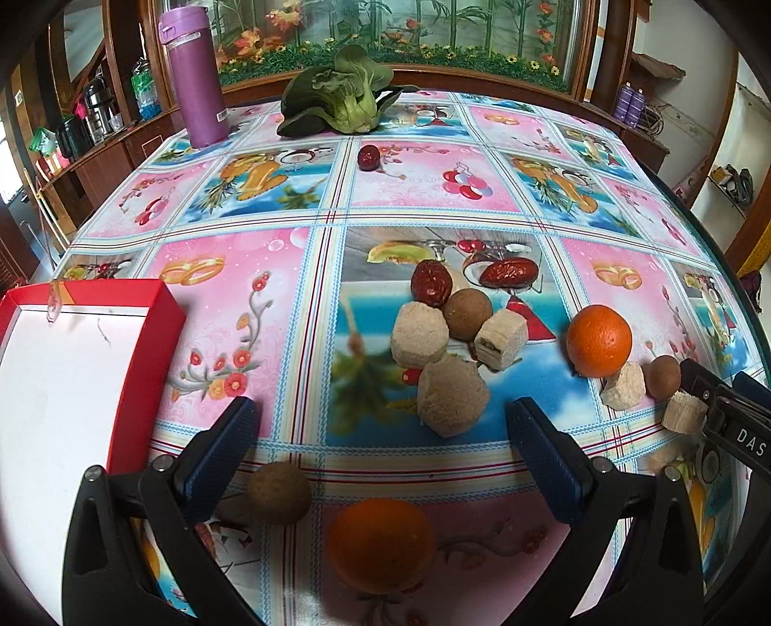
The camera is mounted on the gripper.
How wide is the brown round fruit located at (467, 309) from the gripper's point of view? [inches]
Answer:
I'd estimate 0.7 inches.
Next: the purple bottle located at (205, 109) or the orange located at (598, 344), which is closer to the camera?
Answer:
The orange, I think.
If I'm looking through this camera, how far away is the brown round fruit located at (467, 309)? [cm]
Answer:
It's 11.8 centimeters away.
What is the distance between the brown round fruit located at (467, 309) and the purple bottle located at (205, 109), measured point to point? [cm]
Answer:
~40.2 centimeters
